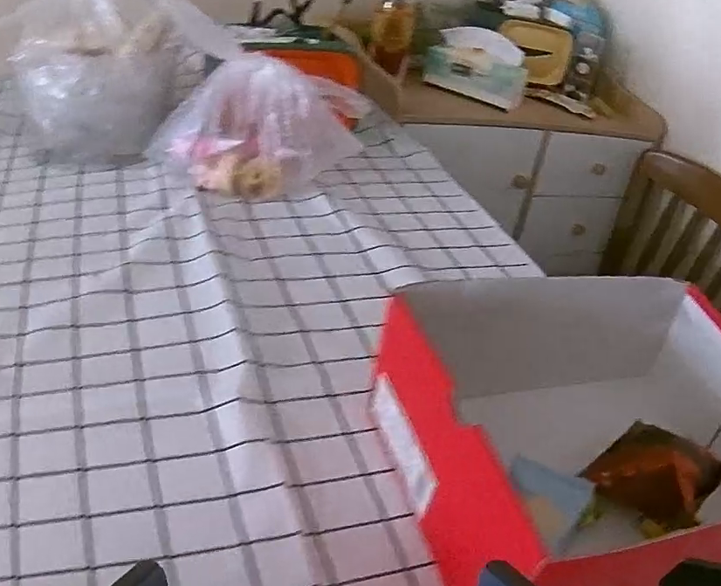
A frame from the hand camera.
Query: What's the distance to point (x=386, y=84) from the camera position?
Result: 94.6 centimetres.
Query: Could you estimate how far point (x=586, y=429) is from the camera?
Result: 49.2 centimetres.
Query: Depth estimate for point (x=380, y=494), please.
Result: 40.9 centimetres.
Query: Of point (x=157, y=31) and point (x=563, y=390), which one is farther from the camera?
Result: Point (x=157, y=31).
Query: How far is point (x=705, y=17) from me, looking through this camera?
Result: 103.3 centimetres.
Query: What's the distance from my viewpoint to point (x=558, y=452)?
Result: 46.6 centimetres.
